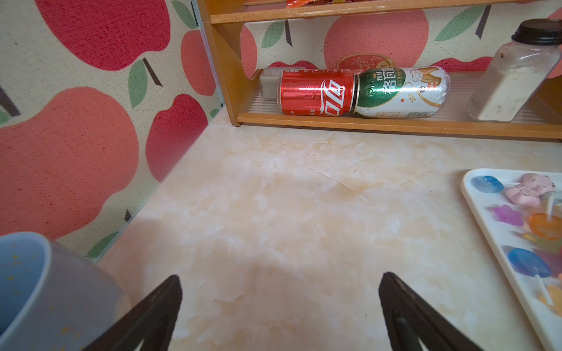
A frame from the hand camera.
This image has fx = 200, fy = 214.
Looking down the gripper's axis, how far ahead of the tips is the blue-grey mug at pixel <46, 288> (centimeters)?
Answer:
about 0.6 centimeters
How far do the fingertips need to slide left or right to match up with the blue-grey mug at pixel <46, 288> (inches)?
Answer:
left 5.0 inches
